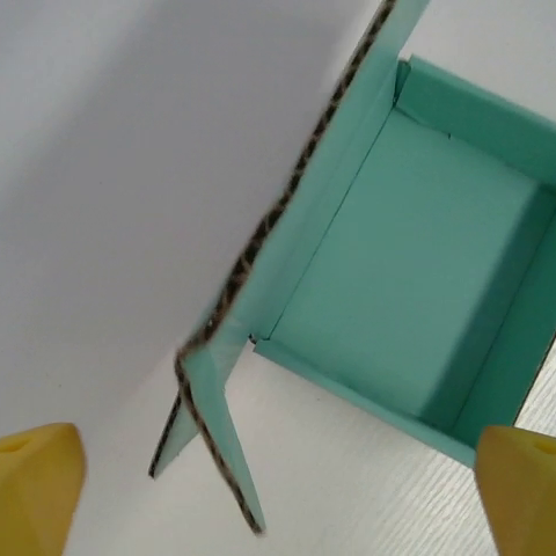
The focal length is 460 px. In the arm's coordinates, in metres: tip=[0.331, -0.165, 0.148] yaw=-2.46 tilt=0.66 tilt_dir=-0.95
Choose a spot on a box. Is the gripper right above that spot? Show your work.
Box: pixel (411, 255)
Where the gripper would land: (276, 403)
Gap right in the picture ≈ 0.070 m
Gap up in the picture ≈ 0.075 m
Picture right, in the arm's axes = (cos(yaw), sin(yaw)) = (cos(-2.46), sin(-2.46)) = (-0.777, -0.630)
Picture up, in the arm's axes = (-sin(yaw), cos(yaw)) = (0.630, -0.777)
Move = gap right × picture right + gap up × picture up = 0.070 × (-0.777, -0.630) + 0.075 × (0.630, -0.777) = (-0.007, -0.102) m
New position = tip + move = (0.331, -0.165) + (-0.007, -0.102) = (0.324, -0.267) m
Length of the move = √((-0.007)² + (-0.102)²) = 0.102 m
Lined up (within 0.02 m)? 0.102 ≥ 0.02, so no
